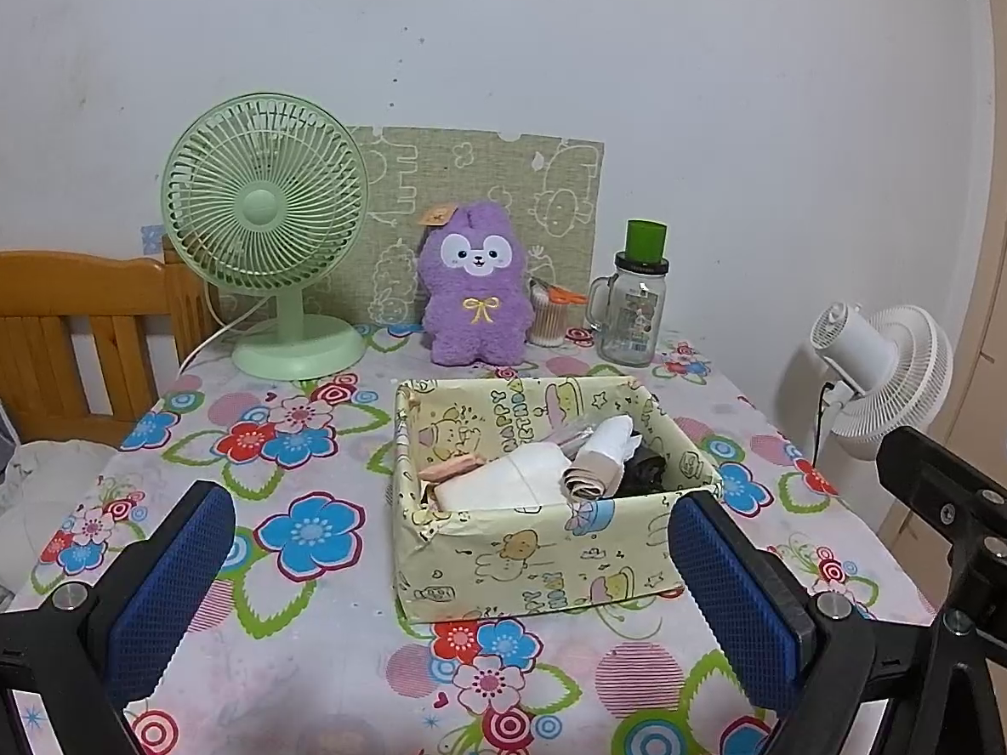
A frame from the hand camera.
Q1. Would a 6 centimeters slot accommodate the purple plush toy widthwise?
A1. no

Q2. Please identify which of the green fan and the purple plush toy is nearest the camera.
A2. green fan

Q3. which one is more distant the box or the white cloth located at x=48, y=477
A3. white cloth

